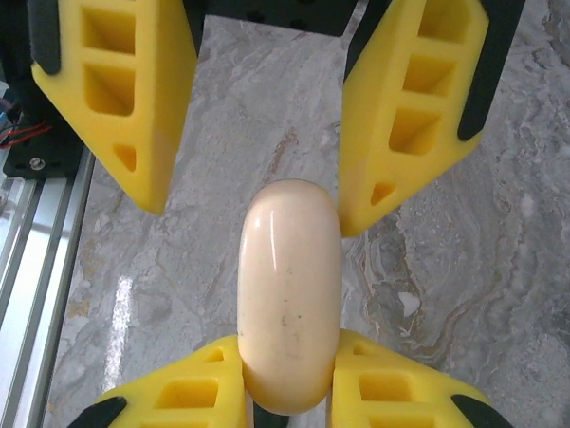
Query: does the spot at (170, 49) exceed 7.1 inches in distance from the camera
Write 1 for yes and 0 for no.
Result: 0
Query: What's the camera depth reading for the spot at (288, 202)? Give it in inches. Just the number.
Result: 2.9
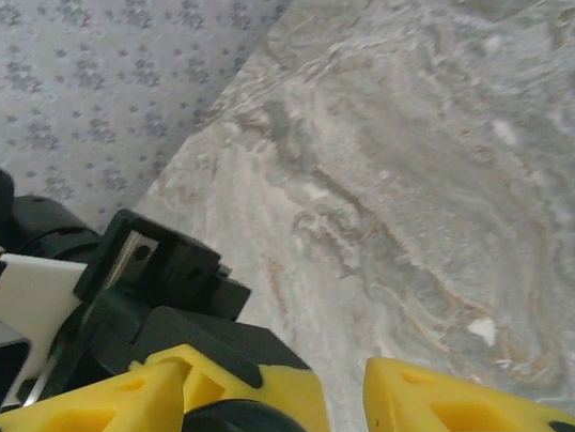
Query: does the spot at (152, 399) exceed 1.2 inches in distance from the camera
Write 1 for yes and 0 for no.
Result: 1
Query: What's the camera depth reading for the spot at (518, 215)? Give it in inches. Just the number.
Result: 13.7
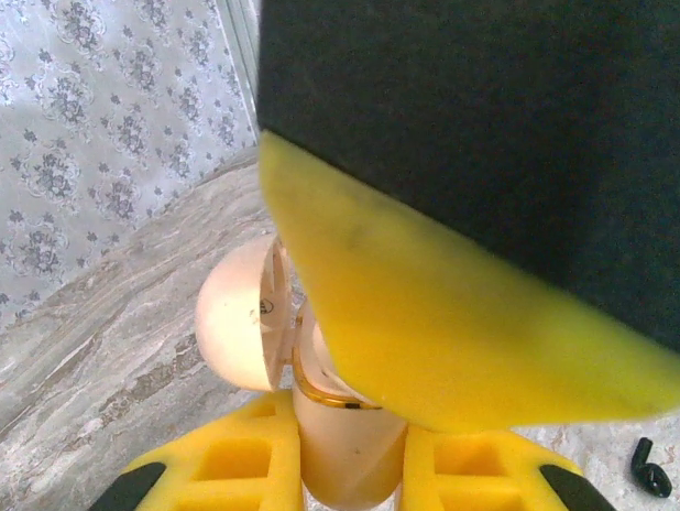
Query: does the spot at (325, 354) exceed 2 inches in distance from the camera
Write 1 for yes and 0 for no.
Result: 1
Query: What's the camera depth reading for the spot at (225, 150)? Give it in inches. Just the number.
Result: 28.6
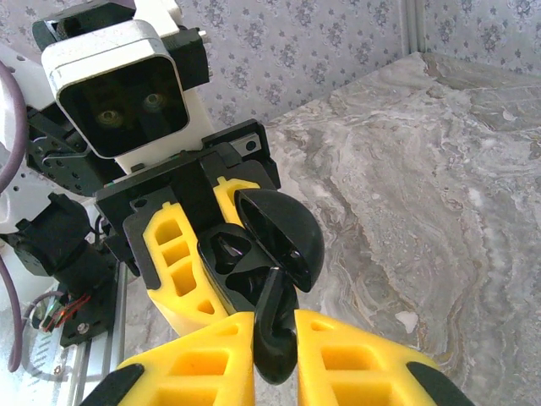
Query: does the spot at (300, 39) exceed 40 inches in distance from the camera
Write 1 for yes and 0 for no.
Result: 0
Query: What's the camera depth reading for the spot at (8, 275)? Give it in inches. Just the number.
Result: 14.6
